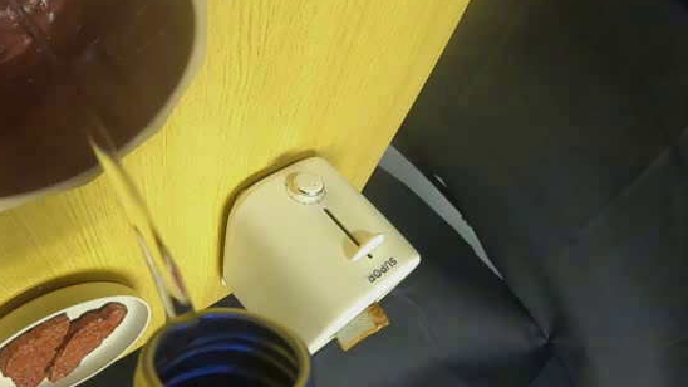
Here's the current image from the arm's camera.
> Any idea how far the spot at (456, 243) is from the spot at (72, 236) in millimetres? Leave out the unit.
894
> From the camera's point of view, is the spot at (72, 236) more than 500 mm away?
no
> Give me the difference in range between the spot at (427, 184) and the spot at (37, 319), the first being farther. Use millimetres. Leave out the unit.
909
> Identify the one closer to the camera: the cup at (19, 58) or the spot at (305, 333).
cup at (19, 58)
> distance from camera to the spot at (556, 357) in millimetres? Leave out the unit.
906
